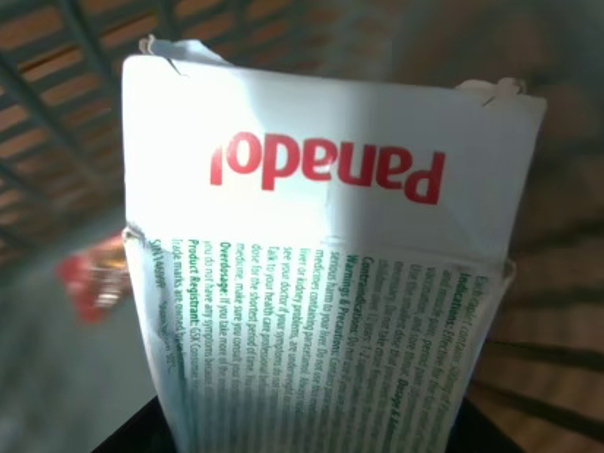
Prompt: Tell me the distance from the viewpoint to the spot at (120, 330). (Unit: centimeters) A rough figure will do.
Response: 36

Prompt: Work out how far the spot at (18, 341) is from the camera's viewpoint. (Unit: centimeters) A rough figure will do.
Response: 35

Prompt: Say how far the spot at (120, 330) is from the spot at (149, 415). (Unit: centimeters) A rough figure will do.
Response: 31

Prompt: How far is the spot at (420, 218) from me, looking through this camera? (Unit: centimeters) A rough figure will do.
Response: 6

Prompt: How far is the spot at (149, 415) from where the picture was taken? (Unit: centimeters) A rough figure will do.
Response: 7

